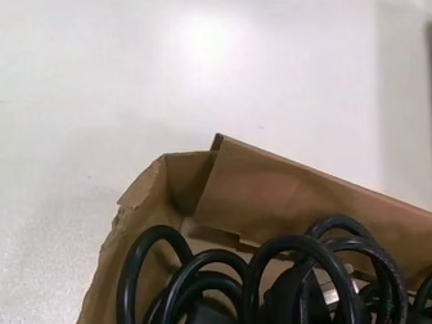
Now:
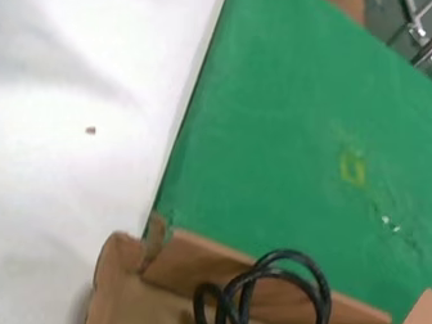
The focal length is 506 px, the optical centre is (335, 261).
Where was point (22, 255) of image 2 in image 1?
[387, 2]
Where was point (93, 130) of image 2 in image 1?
out of view
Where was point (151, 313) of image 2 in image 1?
out of view
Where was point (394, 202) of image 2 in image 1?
out of view
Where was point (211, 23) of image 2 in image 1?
out of view
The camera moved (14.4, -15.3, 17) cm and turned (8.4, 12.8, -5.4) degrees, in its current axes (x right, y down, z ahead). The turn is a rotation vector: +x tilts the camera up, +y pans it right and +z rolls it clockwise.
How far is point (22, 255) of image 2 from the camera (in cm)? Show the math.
Match in image 1: (387, 2)
Lens distortion: too large to triangulate
Depth by eye ~ 28.9 cm
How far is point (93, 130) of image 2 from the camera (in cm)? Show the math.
Match in image 1: out of view, so can't triangulate
Depth by eye ~ 35.9 cm
